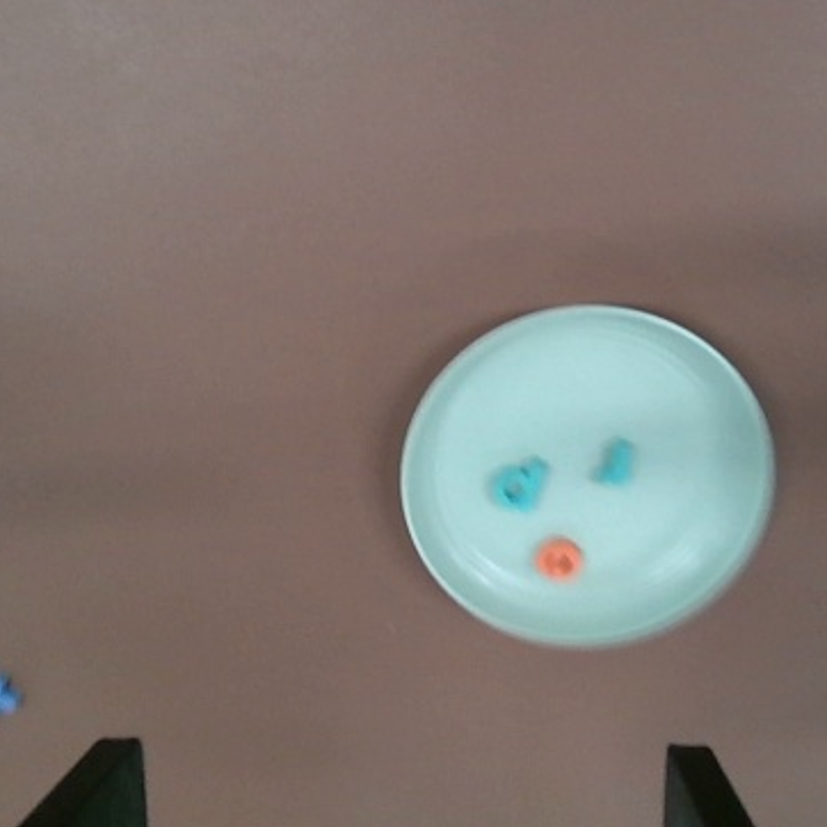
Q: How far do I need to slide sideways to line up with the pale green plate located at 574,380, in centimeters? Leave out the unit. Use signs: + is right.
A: +6.9
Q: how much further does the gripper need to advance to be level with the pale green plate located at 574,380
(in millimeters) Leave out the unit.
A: 323
